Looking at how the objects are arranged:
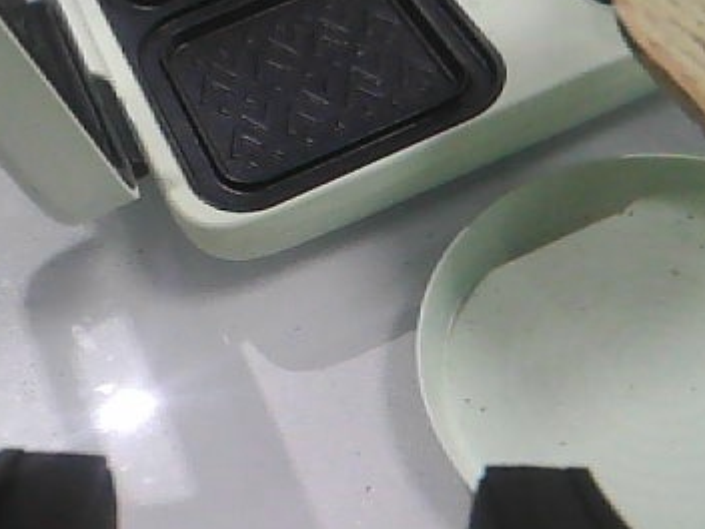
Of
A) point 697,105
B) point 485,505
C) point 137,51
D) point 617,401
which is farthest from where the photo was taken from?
point 137,51

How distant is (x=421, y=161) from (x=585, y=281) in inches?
3.32

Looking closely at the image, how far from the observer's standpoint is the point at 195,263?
43.8cm

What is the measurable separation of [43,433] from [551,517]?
332 mm

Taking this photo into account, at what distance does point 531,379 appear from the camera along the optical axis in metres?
0.384

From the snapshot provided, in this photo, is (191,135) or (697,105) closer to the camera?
(697,105)

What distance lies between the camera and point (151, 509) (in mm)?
373

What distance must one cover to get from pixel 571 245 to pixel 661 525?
0.399 feet

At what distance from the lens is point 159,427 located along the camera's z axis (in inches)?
15.46

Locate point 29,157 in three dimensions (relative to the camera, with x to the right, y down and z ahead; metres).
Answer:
(-0.100, -0.033, 0.300)

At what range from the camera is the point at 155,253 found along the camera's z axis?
44.3cm

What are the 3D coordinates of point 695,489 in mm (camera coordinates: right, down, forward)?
(121, 80, 354)

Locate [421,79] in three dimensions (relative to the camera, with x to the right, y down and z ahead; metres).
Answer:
(0.028, -0.076, 0.411)

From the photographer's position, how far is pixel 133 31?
0.438 metres

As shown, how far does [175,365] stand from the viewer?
0.409m

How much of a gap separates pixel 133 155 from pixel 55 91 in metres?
0.097

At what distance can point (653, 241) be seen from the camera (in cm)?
41.4

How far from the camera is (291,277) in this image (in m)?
0.428

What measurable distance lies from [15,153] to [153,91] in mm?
130

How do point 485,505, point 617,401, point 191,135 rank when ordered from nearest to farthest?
point 485,505, point 617,401, point 191,135

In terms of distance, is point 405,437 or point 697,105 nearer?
point 697,105

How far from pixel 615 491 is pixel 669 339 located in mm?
68

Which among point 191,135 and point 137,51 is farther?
point 137,51
